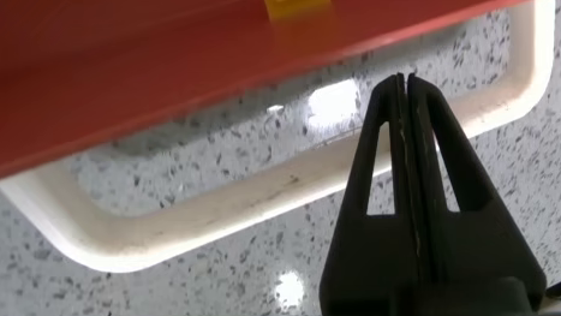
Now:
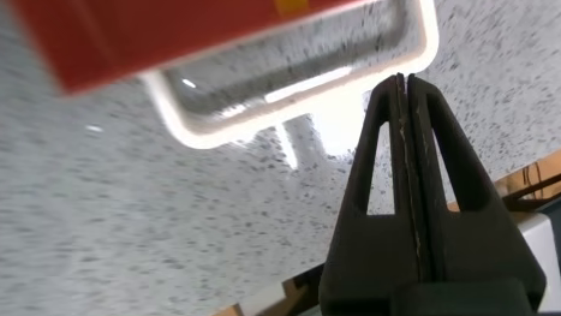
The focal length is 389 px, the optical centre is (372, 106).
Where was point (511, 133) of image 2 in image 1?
[557, 251]
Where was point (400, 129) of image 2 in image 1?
on the gripper
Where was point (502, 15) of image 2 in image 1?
out of view
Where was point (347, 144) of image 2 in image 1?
hidden
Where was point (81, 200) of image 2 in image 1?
out of view
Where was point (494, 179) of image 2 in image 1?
hidden
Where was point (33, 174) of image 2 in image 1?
out of view
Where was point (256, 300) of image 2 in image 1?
out of view
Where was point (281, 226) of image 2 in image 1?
out of view
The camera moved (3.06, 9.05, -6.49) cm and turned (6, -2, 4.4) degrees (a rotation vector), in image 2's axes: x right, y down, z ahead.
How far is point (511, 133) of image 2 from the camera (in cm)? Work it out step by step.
In image 1: (557, 251)
Lens distortion: small
With the camera's turn undone = (557, 251) rotated by (-6, 2, -4.4) degrees = (596, 286)
Shift in y = 286 − 133 = 153 px
Pixels from centre = 286 − 106 = 180 px
Depth = (focal length × move down − pixels from centre × move ahead) / shift = (389 × 9.05 − 180 × (-6.49)) / 153 = (3520.45 − (-1168.2)) / 153 = 4688.65 / 153 = 30.6 cm
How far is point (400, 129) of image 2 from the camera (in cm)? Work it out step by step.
In image 1: it moves with the camera, so can't triangulate
Depth by eye ≈ 10.1 cm
